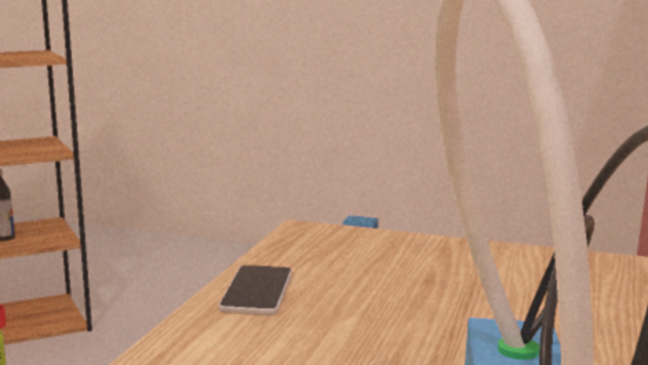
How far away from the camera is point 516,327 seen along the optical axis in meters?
0.601

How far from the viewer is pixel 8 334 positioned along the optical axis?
2.275 m

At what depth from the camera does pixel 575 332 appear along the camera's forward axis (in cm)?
36.6

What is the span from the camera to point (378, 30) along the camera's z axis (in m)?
2.791

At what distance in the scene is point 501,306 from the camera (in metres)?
0.598

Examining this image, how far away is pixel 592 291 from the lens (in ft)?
3.483

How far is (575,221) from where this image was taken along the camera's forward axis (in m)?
0.369
